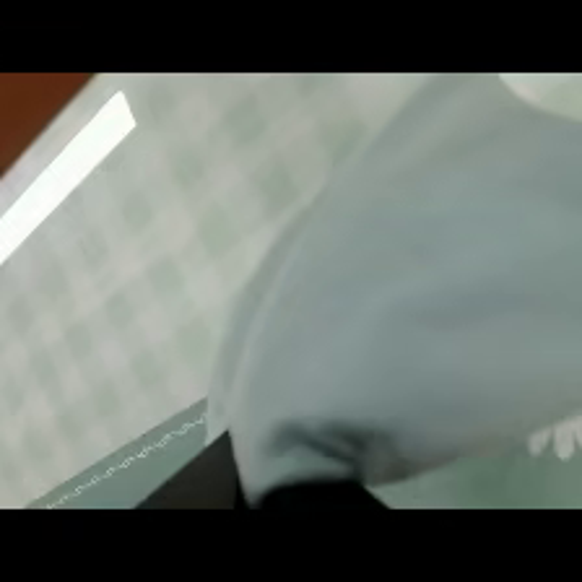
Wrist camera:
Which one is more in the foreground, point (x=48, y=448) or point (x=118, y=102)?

point (x=118, y=102)

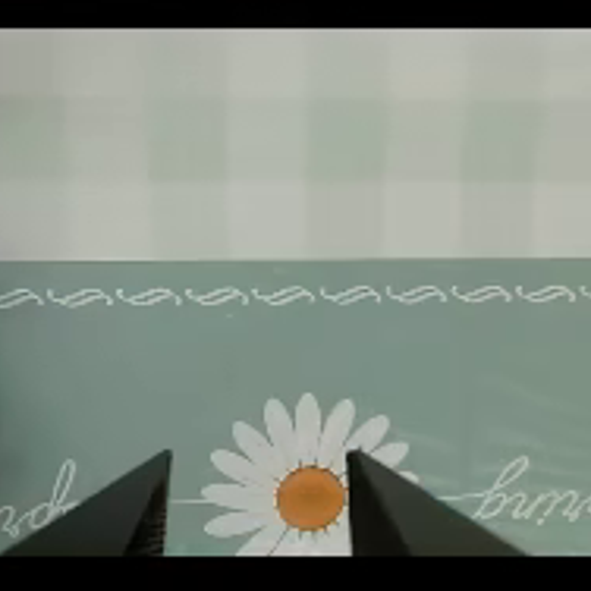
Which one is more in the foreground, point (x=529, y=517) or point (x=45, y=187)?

point (x=45, y=187)

